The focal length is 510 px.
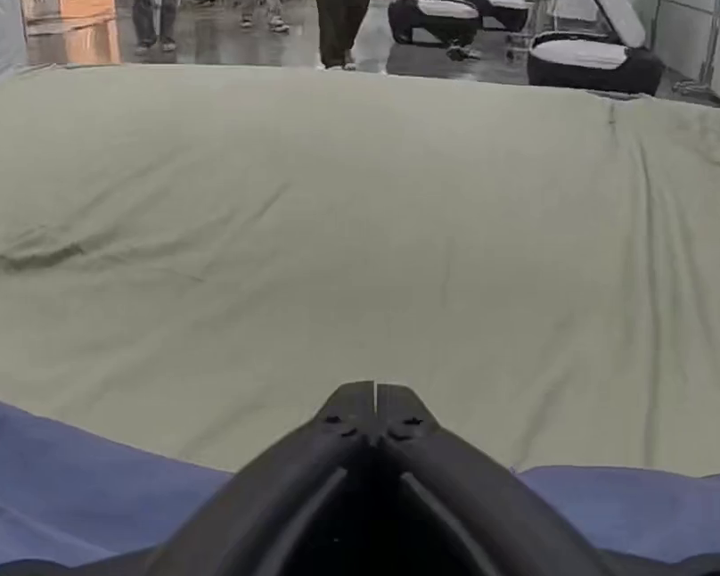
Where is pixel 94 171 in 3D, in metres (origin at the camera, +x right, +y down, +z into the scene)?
(-0.343, -0.136, 0.586)

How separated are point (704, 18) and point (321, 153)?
11.353ft

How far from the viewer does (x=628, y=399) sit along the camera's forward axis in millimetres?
313

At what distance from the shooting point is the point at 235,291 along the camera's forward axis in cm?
40.7

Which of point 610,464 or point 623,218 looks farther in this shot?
point 623,218

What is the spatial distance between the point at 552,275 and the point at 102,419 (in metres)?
0.37

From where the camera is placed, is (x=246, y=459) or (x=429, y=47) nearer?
(x=246, y=459)

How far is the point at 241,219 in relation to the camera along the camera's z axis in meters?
0.50

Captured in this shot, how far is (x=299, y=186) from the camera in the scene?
0.57 metres

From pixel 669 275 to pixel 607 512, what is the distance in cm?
27.5

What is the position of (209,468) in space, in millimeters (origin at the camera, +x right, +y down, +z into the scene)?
(-81, 102, 265)

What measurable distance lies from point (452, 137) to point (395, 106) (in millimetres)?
176

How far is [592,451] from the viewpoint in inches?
11.15

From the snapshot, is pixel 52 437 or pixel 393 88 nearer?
pixel 52 437

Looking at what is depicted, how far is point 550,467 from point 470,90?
845 millimetres

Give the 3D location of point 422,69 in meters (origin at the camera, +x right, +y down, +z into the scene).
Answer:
(0.416, -1.420, 3.085)

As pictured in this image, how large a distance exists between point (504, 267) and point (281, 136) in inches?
15.90

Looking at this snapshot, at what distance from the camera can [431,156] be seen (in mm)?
649

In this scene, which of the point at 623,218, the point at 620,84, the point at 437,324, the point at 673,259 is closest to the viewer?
the point at 437,324

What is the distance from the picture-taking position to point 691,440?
0.28 meters

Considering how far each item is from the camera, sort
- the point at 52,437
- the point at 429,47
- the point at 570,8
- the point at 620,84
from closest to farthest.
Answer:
the point at 52,437
the point at 620,84
the point at 429,47
the point at 570,8

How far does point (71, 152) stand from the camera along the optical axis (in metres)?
0.64

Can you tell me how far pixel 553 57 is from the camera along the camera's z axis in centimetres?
222.2
